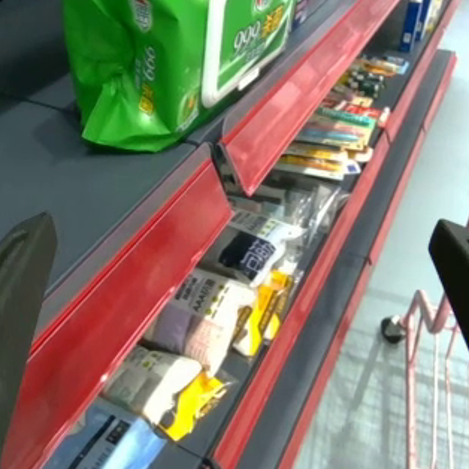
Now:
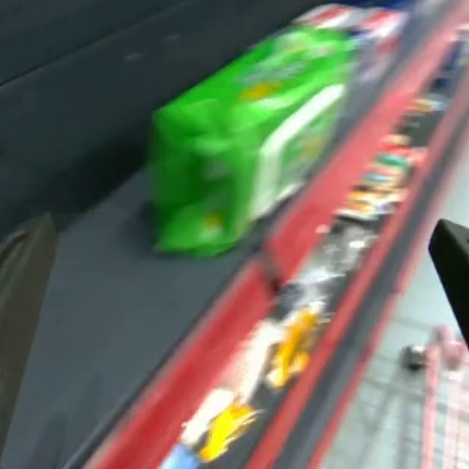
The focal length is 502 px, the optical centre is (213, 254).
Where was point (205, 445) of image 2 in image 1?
[171, 424]
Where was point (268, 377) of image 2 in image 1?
[237, 345]
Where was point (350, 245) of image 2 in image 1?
[320, 205]
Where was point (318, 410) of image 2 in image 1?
[296, 387]
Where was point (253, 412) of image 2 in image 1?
[222, 385]
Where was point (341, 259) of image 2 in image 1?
[311, 218]
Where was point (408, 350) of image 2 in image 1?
[386, 322]
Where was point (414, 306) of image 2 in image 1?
[389, 278]
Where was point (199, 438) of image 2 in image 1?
[164, 415]
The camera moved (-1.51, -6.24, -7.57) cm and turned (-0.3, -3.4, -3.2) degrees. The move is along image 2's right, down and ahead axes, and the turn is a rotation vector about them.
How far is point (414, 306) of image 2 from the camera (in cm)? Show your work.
In image 1: (389, 278)
Lens distortion: small
Without the rotation = (389, 278) rotated by (0.3, 3.4, 3.2) degrees = (422, 287)
Disparity in y = 287 - 306 = -19 px
Pixels from centre = 287 - 254 = 33 px
Depth = (focal length × move down - pixels from centre × move ahead) / disparity = (502 × (-6.24) - 33 × (-7.57)) / (-19) = (-3132.48 - (-249.81)) / (-19) = -2882.67 / (-19) = 151.7 cm
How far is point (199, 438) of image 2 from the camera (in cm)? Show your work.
In image 1: (164, 415)
Lens distortion: small
Without the rotation = (164, 415) rotated by (0.3, 3.4, 3.2) degrees = (185, 409)
Disparity in y = 409 - 438 = -29 px
Pixels from centre = 409 - 254 = 155 px
Depth = (focal length × move down - pixels from centre × move ahead) / disparity = (502 × (-6.24) - 155 × (-7.57)) / (-29) = (-3132.48 - (-1173.35)) / (-29) = -1959.13 / (-29) = 67.6 cm
